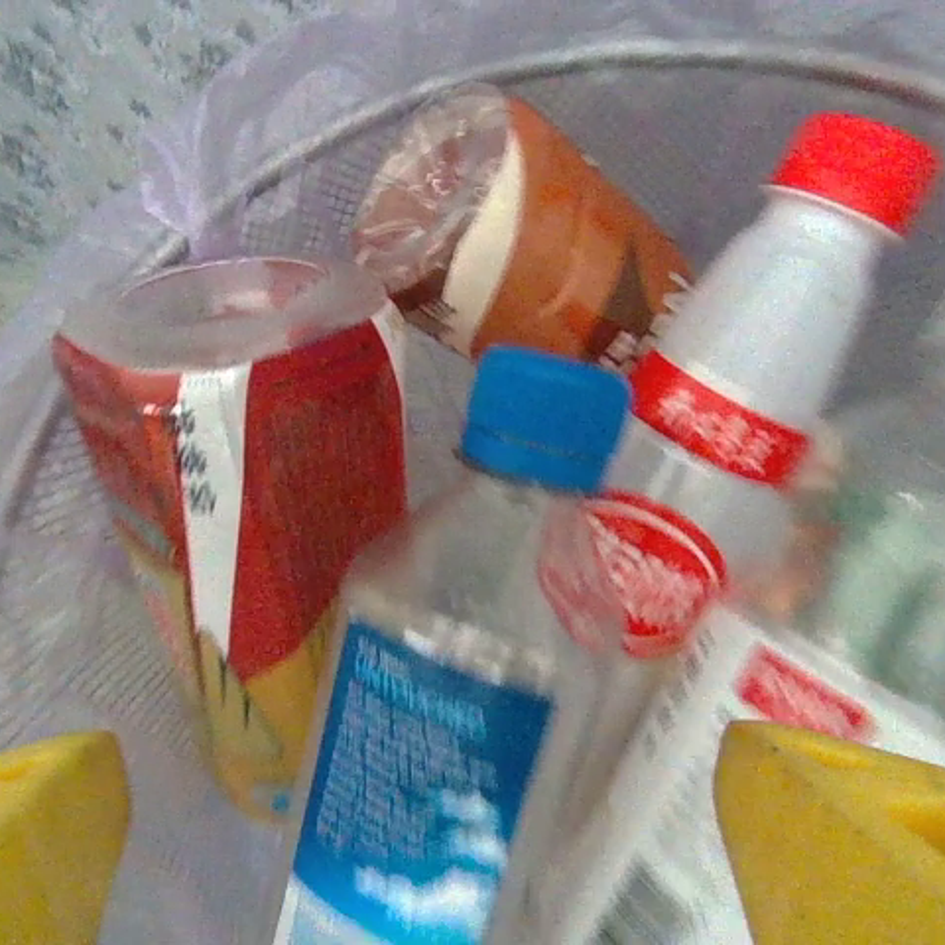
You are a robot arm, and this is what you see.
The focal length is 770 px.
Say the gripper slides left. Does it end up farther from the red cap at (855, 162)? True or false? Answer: True
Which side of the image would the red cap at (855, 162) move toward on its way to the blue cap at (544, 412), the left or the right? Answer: Left
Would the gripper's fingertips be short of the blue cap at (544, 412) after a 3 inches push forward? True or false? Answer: False
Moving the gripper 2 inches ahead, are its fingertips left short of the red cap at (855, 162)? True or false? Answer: True
